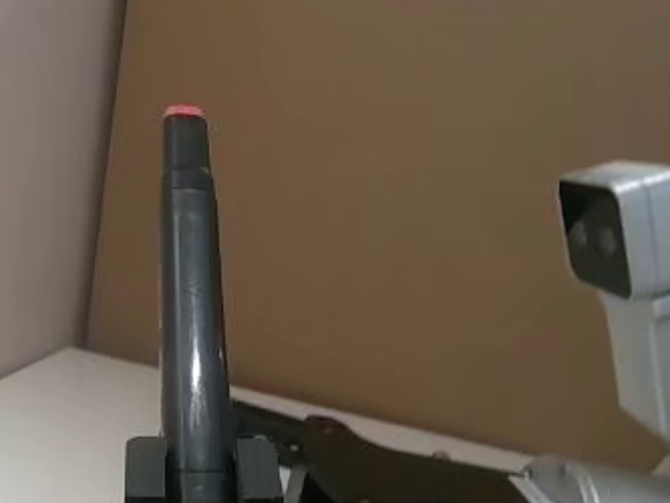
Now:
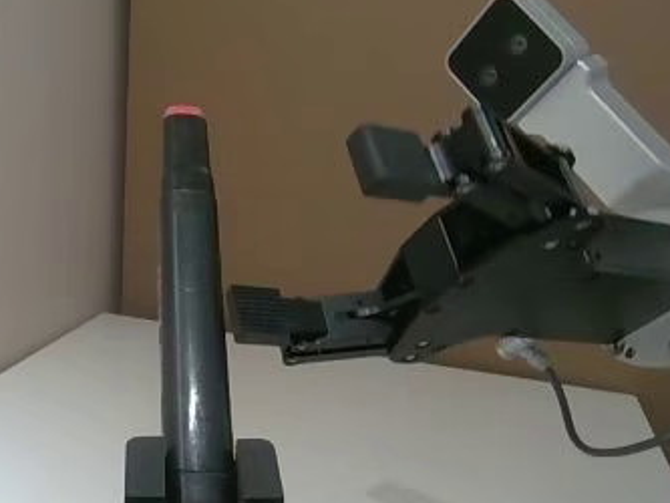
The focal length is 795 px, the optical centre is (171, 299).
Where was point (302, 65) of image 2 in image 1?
[286, 117]
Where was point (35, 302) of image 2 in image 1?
[4, 329]
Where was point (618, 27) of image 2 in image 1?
[588, 106]
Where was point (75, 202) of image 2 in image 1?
[52, 233]
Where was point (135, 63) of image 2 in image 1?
[123, 102]
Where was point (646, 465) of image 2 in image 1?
out of view
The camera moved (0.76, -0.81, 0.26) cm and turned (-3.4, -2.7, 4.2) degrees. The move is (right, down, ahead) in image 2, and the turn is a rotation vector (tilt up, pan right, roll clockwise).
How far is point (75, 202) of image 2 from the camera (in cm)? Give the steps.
Match in image 1: (52, 233)
Lens distortion: small
Without the rotation = (52, 233) rotated by (3.4, 2.7, -4.2) degrees = (83, 193)
Disparity in y = 193 - 202 = -9 px, too small to triangulate
Depth by eye ≈ 76.7 cm
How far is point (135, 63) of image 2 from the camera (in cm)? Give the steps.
Match in image 1: (123, 102)
Lens distortion: small
Without the rotation = (123, 102) rotated by (3.4, 2.7, -4.2) degrees = (144, 54)
Disparity in x = 144 - 135 = 9 px, too small to triangulate
Depth by eye ≈ 77.5 cm
